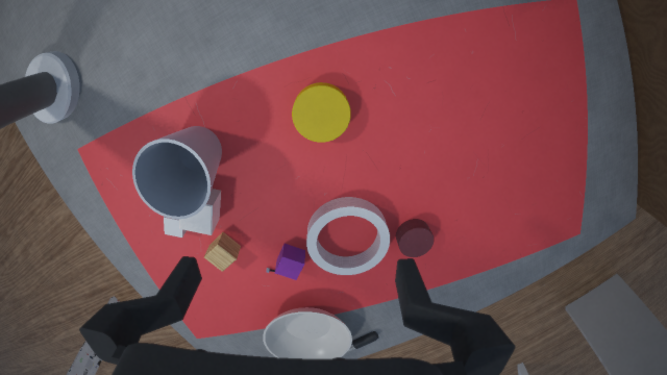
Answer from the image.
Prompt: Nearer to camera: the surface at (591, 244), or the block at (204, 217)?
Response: block at (204, 217)

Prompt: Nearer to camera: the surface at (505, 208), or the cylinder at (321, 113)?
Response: cylinder at (321, 113)

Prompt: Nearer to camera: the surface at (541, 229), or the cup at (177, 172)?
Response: cup at (177, 172)

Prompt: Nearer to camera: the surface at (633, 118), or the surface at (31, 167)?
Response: surface at (633, 118)

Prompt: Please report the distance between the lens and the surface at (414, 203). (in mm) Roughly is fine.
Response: 404

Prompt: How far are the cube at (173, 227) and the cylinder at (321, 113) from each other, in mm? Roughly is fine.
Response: 224

